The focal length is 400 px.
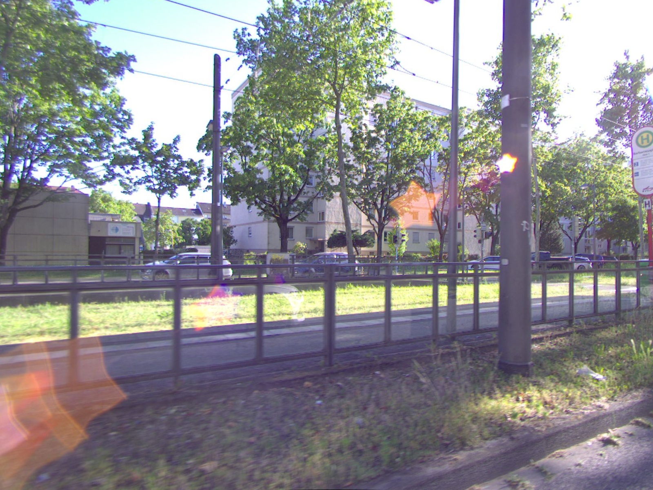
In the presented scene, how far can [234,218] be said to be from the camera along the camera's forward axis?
1977 inches

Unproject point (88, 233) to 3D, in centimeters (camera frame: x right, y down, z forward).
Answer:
(-1948, -89, 3343)

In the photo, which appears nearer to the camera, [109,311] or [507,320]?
[507,320]

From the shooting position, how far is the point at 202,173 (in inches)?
1216

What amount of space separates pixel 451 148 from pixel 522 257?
1.59 metres

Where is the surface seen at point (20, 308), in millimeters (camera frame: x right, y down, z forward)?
(-7092, 1404, 9470)

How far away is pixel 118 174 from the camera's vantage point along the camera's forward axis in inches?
1205

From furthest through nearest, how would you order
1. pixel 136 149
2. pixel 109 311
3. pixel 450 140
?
pixel 136 149 > pixel 109 311 > pixel 450 140

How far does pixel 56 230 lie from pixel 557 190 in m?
44.9

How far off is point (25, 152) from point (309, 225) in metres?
25.8

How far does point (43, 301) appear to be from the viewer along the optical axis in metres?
9.62

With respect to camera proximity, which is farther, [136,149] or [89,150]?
[89,150]

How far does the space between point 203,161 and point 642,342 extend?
3281 cm

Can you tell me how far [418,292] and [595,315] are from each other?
6032mm

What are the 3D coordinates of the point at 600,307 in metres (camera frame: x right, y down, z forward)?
(5.11, 1.12, 7.36)

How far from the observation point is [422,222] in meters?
53.5

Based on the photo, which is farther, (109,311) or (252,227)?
(252,227)

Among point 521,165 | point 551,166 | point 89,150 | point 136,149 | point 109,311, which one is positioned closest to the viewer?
point 521,165

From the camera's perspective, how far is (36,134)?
2296cm

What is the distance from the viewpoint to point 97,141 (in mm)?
25101

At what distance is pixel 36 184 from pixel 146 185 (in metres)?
6.44

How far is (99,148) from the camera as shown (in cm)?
2901

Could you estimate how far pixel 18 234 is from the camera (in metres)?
30.9
